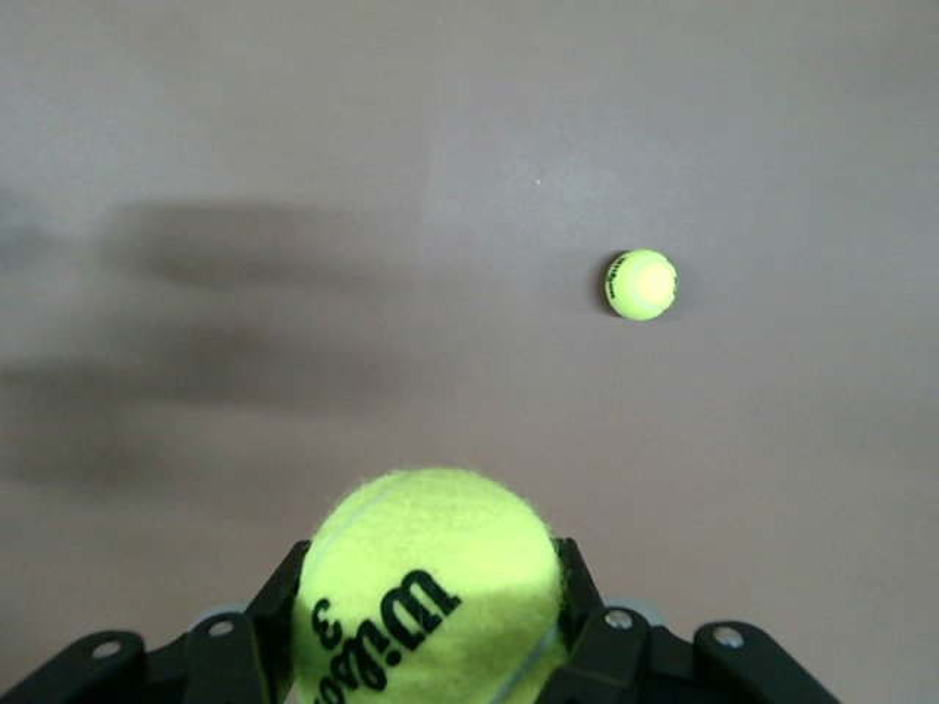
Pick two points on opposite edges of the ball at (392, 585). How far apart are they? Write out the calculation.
Real size ≈ 5.7 cm
Opposite edges: (300, 585), (562, 585)
Size in pixels = 562 - 300 = 262 px
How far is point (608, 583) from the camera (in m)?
0.665
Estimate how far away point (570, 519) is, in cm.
64.7
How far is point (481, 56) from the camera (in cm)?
54.4
